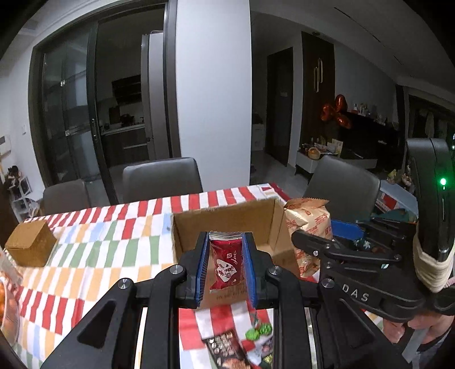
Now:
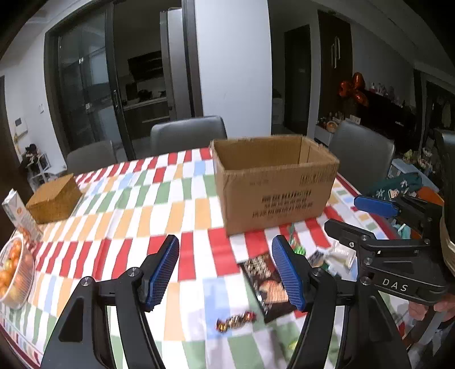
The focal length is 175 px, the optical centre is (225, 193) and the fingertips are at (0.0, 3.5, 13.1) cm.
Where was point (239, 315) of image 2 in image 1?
out of view
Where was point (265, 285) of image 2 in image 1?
[228, 363]
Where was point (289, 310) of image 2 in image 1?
out of view
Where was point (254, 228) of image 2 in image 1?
[220, 303]
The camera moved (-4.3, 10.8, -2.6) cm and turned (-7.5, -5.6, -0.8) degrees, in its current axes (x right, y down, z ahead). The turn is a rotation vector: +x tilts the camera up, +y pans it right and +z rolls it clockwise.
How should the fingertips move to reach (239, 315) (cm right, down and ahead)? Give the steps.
In image 1: out of view, so can't triangulate
Depth by eye: about 21.2 cm
Right of the camera: about 2.1 cm
Down from the camera: about 18.1 cm
From the fingertips = (right, down, depth) - fingertips = (2.1, 18.1, 21.2) - (0.0, 3.5, 13.1) = (2.1, 14.6, 8.1) cm
Between the fingers? no
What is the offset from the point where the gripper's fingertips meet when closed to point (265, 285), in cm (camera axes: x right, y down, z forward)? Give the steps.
In image 1: (228, 363)
Lens distortion: too large to triangulate
Depth by eye: about 24.5 cm
Right of the camera: about 6.4 cm
Down from the camera: about 14.8 cm
From the fingertips = (right, down, depth) - fingertips = (6.4, 14.8, 24.5) - (0.0, 3.5, 13.1) = (6.4, 11.3, 11.4) cm
Between the fingers? no
